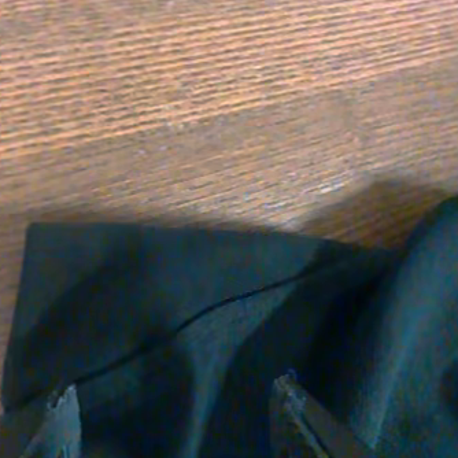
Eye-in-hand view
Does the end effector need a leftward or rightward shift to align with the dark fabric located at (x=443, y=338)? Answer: Right, that's it.
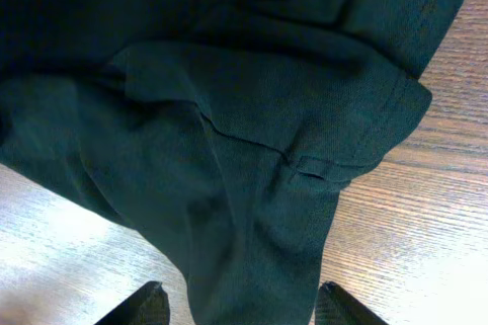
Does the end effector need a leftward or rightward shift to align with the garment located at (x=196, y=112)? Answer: Left, that's it.
